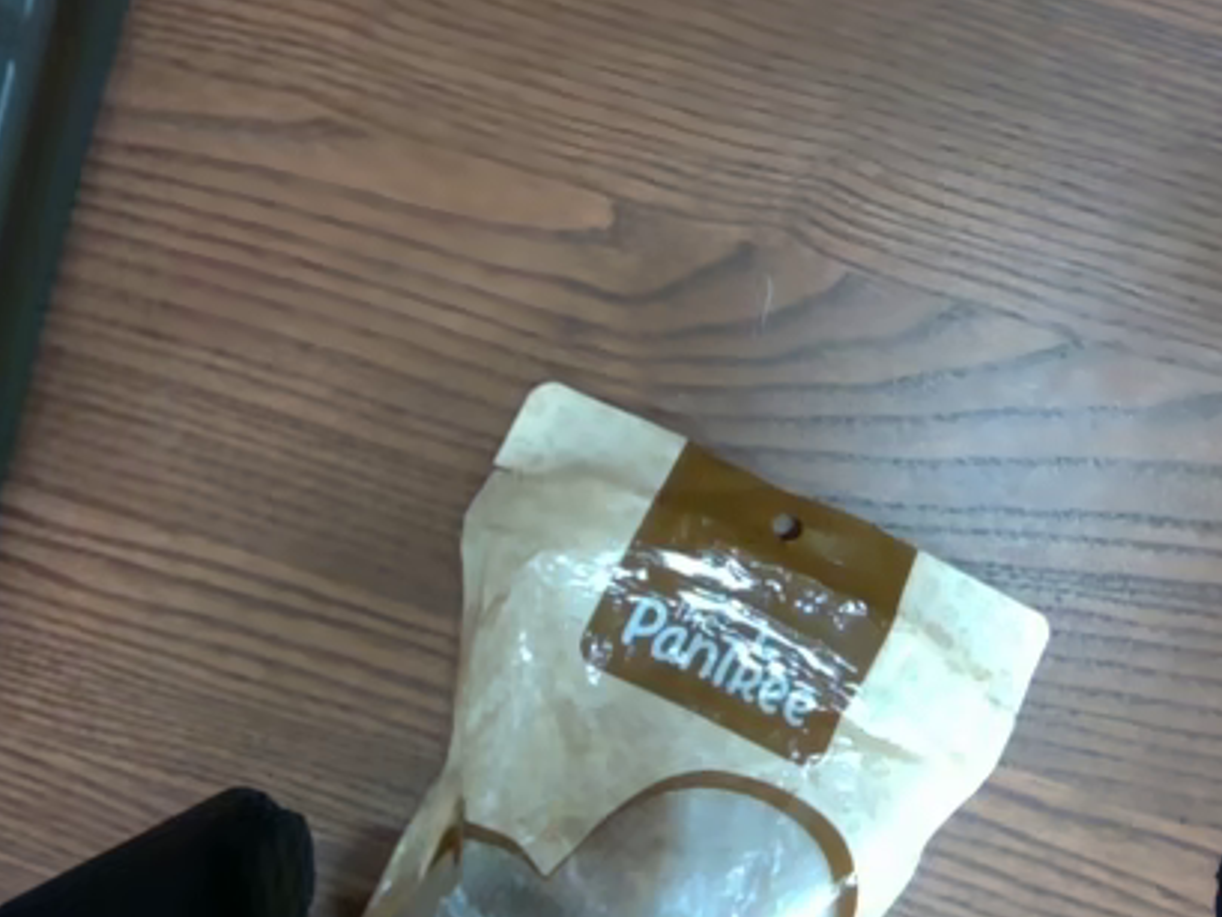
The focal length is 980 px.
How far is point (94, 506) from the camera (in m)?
0.27
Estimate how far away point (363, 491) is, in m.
0.27
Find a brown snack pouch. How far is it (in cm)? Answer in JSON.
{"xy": [745, 676], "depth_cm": 25.0}
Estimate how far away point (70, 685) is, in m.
0.27
